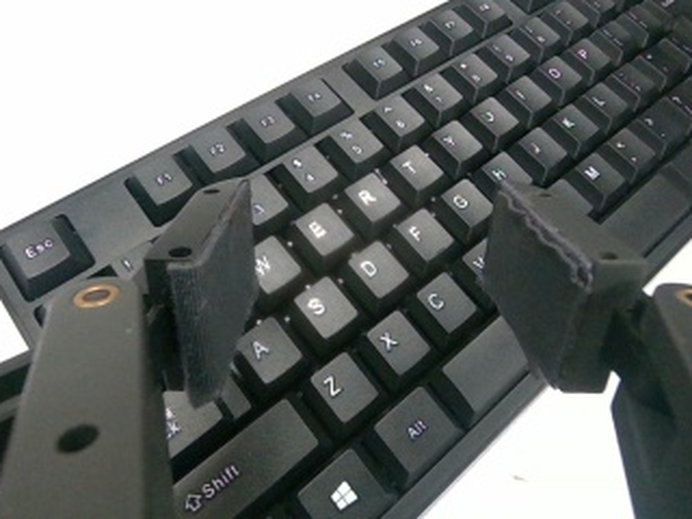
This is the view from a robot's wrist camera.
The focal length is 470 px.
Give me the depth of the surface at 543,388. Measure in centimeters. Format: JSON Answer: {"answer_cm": 13.2}
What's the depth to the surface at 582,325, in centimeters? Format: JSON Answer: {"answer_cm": 7.9}
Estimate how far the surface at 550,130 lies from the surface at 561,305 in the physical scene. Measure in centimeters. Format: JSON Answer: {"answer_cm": 10.5}
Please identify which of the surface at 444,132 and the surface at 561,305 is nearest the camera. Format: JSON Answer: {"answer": "surface at 561,305"}
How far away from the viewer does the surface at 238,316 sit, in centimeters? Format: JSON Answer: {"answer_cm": 9.7}
